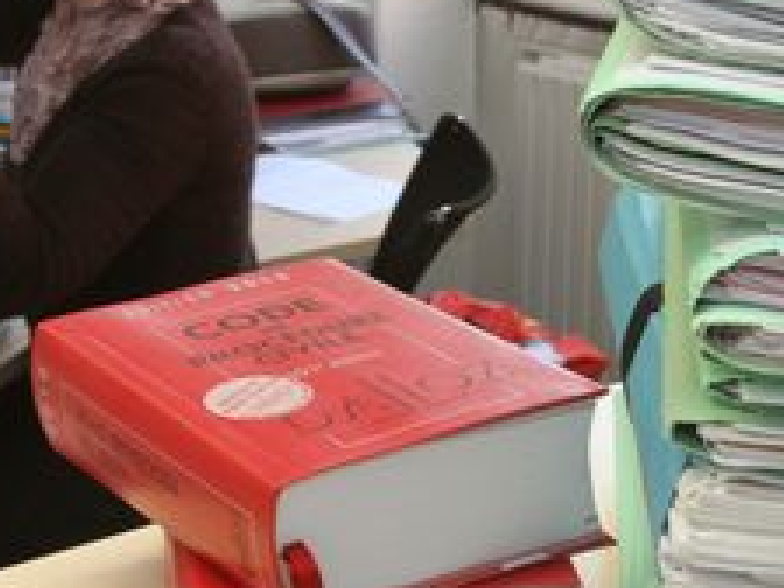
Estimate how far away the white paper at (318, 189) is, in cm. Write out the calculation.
Edge pixels: (254, 173), (394, 204)
Real size ≈ 19.1 cm
Size in pixels = √((394 - 254)² + (204 - 173)²) = 143 px
Focal length ≈ 2090 px
Distance = focal length · real size / size in pixels = 2090 · 19.1 / 143 = 279.2 cm
